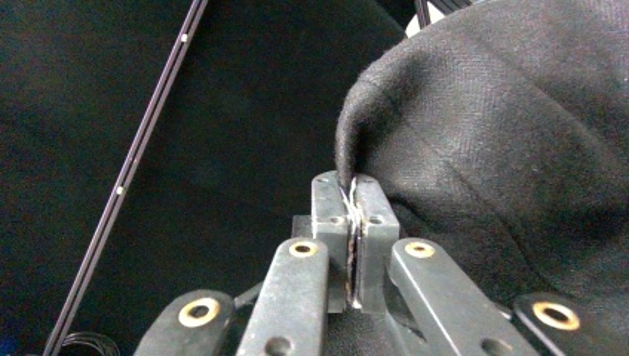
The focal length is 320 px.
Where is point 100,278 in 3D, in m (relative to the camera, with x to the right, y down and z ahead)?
(-0.725, 0.341, 1.085)

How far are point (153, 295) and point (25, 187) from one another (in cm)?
53.6

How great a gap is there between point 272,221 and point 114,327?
26.47 inches

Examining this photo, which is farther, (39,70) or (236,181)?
(236,181)

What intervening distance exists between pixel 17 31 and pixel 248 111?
2.125 ft

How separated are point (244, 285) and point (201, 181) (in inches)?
18.48

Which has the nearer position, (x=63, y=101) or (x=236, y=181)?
(x=63, y=101)

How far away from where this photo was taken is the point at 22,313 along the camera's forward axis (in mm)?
1000

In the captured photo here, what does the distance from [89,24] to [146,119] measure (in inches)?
11.45

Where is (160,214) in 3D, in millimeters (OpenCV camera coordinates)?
(-531, 127, 1116)

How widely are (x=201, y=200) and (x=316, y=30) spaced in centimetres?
76.4

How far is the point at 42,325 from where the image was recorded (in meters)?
1.027

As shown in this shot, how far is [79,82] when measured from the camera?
92.1 centimetres

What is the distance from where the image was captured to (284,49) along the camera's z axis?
117.2 cm

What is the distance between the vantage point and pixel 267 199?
126.8 cm

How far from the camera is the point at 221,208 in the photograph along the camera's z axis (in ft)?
3.940

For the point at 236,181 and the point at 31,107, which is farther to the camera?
the point at 236,181

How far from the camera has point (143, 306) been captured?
117.1cm

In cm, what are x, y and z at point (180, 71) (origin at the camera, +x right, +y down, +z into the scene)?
(-43.3, -34.2, 103.9)

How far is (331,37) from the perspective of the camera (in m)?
1.240

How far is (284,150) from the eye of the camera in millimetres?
1253
